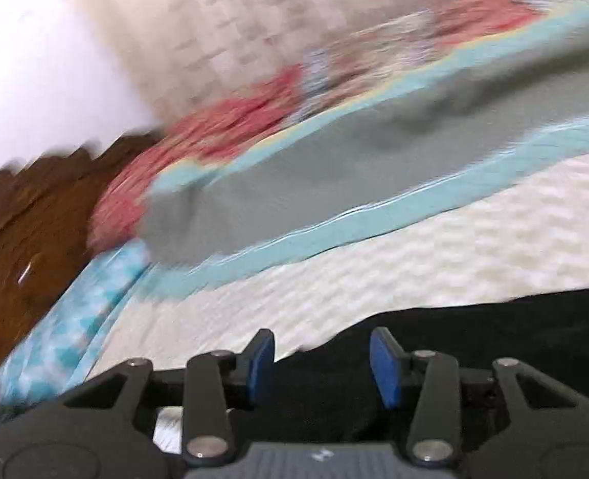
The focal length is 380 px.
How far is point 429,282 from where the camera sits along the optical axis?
14.87 inches

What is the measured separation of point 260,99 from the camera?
4.139 ft

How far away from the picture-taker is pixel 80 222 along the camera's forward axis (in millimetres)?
1189

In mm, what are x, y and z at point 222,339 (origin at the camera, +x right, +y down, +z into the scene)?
(-109, 148, 556)

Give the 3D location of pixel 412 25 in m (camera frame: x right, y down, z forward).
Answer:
(0.332, -0.627, 0.954)

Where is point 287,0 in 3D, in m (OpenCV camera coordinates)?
(-0.039, -0.898, 1.245)

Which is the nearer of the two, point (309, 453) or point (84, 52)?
point (309, 453)

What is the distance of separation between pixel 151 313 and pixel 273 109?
721mm

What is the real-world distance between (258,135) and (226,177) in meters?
0.230

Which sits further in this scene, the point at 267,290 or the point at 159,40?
the point at 159,40

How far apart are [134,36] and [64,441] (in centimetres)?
185.8

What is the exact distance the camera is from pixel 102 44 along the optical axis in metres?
1.532

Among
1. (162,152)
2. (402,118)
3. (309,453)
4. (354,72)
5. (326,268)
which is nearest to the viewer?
(309,453)

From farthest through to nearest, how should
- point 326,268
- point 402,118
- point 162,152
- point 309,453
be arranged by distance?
point 162,152 > point 402,118 > point 326,268 > point 309,453

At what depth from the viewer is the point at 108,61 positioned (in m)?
1.557

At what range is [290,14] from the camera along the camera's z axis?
50.22 inches

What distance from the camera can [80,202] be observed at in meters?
1.219

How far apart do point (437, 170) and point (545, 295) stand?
357mm

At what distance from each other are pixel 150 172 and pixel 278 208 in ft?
1.970

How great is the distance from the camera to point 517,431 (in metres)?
0.053

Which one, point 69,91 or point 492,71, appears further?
point 69,91

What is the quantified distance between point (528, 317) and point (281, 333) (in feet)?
1.022

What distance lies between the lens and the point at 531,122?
46.0 cm
